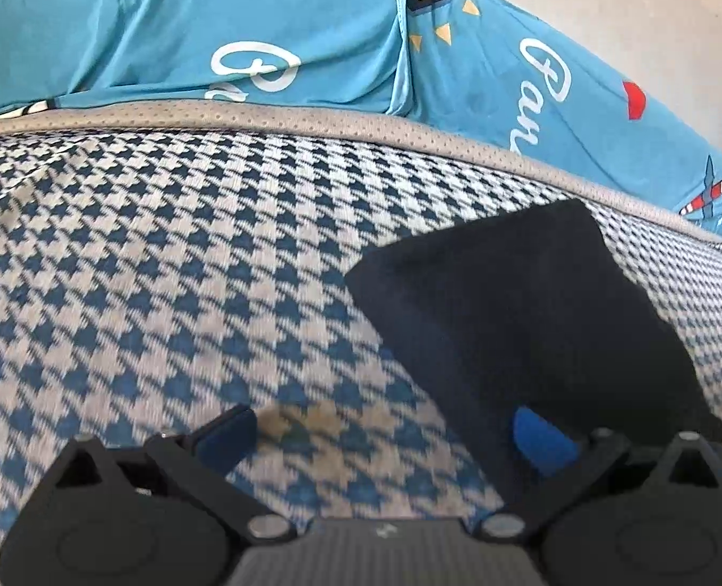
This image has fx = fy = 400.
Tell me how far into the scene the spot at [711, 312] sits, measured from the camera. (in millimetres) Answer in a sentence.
Relative to the camera, the spot at [711, 312] sits at a depth of 350 mm.
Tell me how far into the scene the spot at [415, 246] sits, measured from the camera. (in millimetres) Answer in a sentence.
Relative to the camera, the spot at [415, 246] sits at a depth of 188 mm.
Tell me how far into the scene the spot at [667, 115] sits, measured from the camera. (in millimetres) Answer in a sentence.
Relative to the camera, the spot at [667, 115] sits at a depth of 424 mm.
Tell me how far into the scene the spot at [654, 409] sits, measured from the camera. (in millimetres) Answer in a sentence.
Relative to the camera, the spot at [654, 409] sits at a depth of 166 mm.
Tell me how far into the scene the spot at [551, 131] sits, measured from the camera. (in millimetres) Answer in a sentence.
Relative to the camera, the spot at [551, 131] sits at a depth of 392 mm.
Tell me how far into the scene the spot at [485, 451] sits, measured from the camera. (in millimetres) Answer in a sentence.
Relative to the camera, the spot at [485, 451] sits at a depth of 152 mm.
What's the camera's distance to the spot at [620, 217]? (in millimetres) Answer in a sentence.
Looking through the camera, the spot at [620, 217] is about 414 mm away.
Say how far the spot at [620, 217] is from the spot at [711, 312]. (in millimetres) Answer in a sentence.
The vector from the spot at [620, 217] to the spot at [711, 312] has a length of 174 mm.
